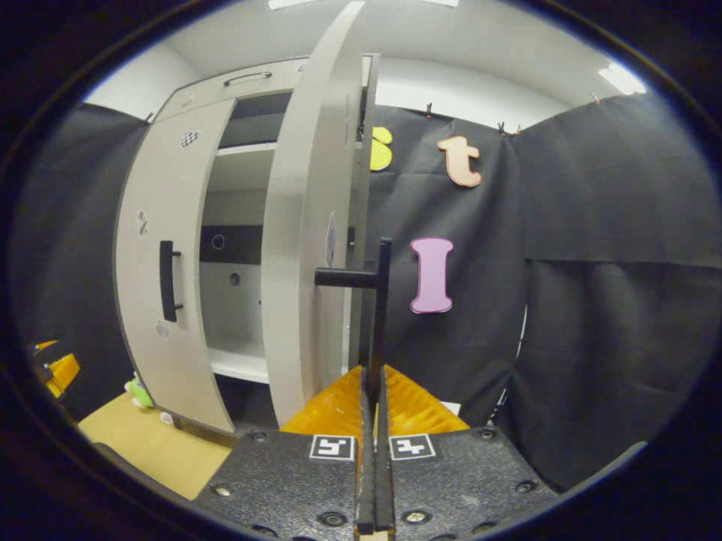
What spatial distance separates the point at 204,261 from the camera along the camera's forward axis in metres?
0.55

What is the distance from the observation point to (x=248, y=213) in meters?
0.54

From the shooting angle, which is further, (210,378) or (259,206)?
(259,206)

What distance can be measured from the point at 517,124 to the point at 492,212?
0.59 meters

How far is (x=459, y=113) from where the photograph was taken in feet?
2.57

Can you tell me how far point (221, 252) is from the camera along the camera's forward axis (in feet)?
1.82

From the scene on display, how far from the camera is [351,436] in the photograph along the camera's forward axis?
0.06m

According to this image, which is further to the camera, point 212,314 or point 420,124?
point 420,124

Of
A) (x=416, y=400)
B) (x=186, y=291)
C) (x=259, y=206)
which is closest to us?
(x=416, y=400)

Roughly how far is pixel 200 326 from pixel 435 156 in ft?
3.06

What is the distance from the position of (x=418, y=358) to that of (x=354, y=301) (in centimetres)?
66.7

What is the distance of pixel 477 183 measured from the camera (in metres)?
0.78

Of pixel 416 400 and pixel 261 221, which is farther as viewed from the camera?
pixel 261 221

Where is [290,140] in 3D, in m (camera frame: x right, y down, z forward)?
(-0.037, -0.077, 0.104)

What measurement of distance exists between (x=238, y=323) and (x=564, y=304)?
39.71 inches

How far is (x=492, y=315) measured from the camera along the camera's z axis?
2.608 ft

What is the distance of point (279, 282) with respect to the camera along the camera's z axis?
0.365 ft

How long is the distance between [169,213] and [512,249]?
1.01 m

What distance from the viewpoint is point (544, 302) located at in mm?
678

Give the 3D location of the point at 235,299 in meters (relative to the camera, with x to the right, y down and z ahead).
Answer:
(-0.327, 0.084, 0.567)

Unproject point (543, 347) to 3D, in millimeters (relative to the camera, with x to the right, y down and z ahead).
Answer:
(669, 318, 657)

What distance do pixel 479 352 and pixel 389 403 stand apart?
0.89m

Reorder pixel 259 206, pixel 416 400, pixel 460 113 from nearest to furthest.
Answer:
pixel 416 400 < pixel 259 206 < pixel 460 113
